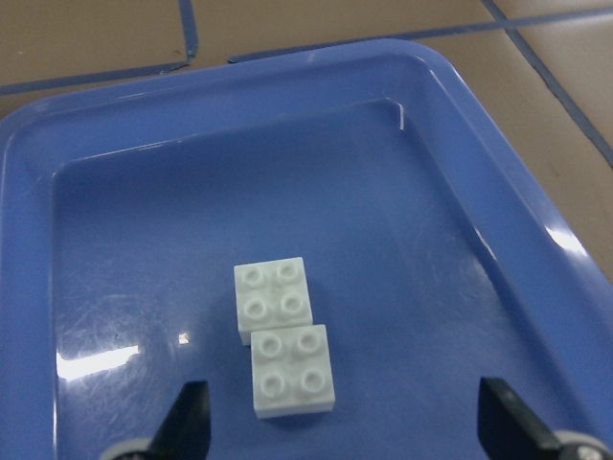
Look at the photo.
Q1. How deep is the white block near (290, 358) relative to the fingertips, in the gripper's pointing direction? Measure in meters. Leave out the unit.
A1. 0.020

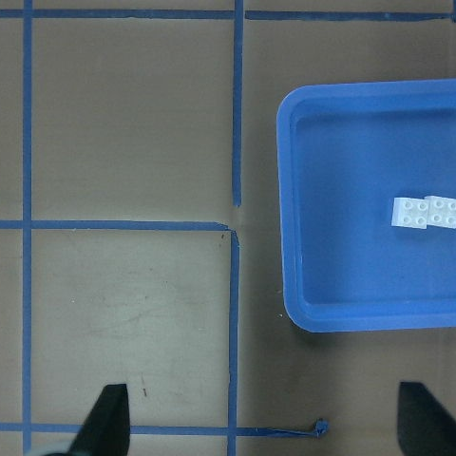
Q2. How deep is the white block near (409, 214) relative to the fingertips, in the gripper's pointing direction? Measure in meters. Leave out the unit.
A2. 0.326

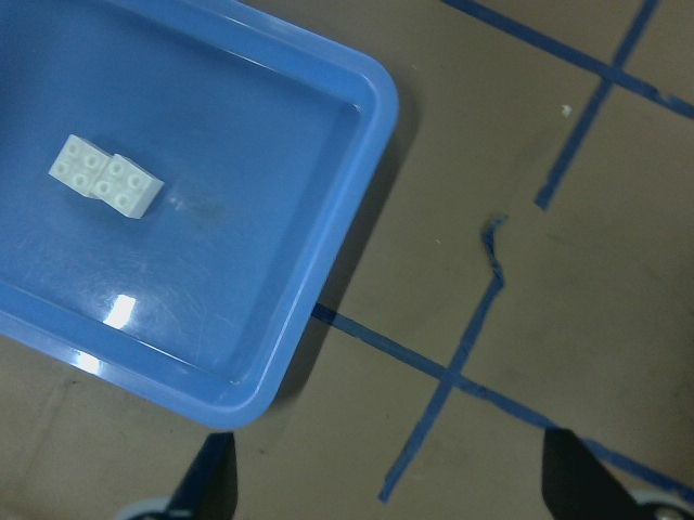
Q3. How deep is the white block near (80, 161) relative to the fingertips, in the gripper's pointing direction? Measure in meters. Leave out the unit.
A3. 0.195

